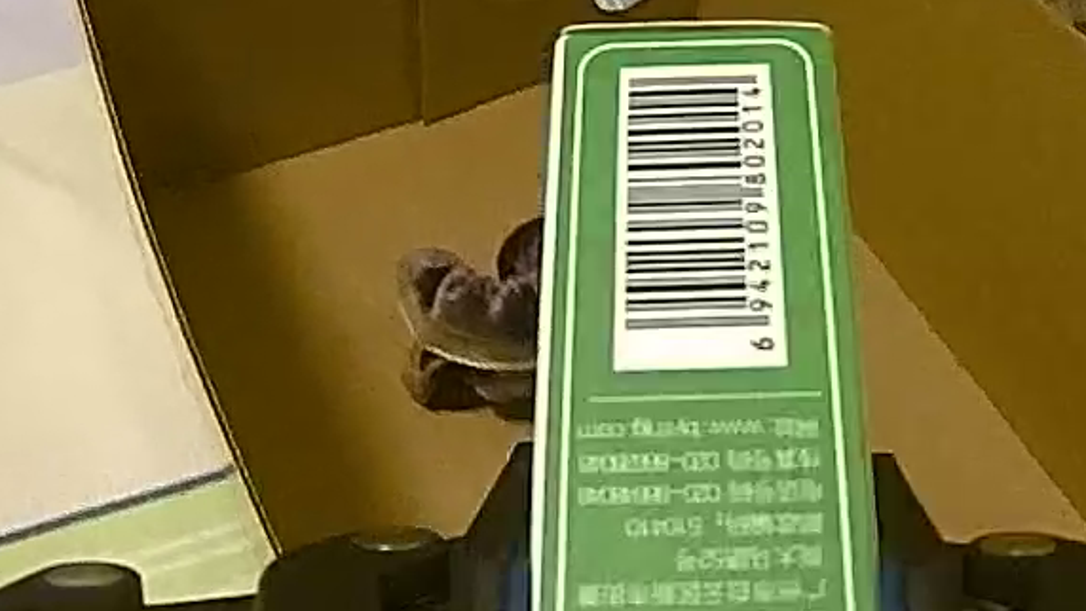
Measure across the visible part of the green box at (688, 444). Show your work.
Physical size ≈ 2.9 cm
Endpoints: (536, 444), (864, 444)
Apparent size = 864 - 536 = 328 px
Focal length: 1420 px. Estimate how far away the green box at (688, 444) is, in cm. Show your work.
Depth = focal length × physical size / apparent size = 1420 × 2.9 / 328 = 12.6 cm
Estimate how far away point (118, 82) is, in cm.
38.9
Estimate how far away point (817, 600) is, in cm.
11.4
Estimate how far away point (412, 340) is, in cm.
40.8
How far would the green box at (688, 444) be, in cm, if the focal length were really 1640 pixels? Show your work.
Depth = focal length × physical size / apparent size = 1640 × 2.9 / 328 = 14.5 cm
